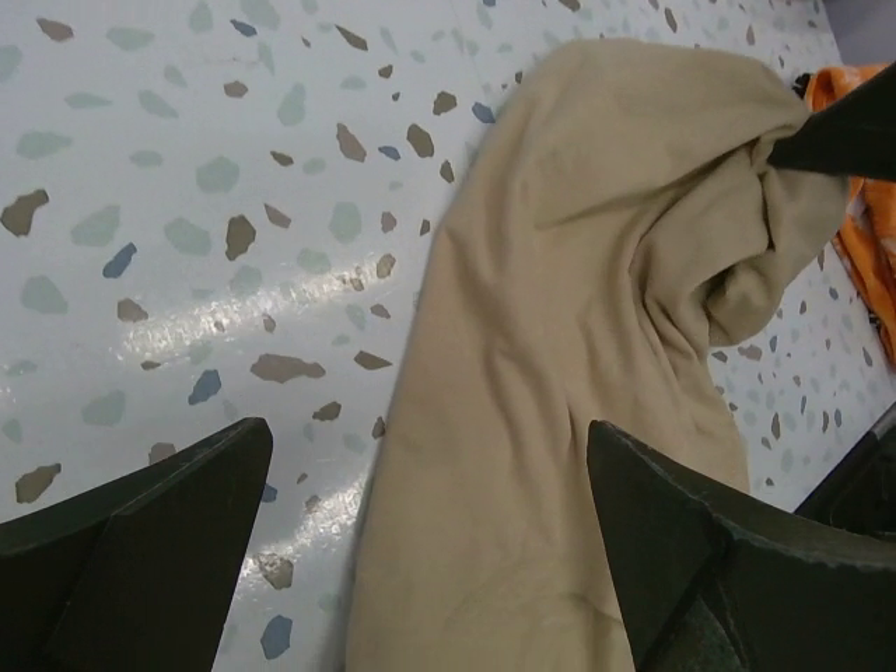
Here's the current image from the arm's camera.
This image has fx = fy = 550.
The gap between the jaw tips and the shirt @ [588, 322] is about 18.1 centimetres.
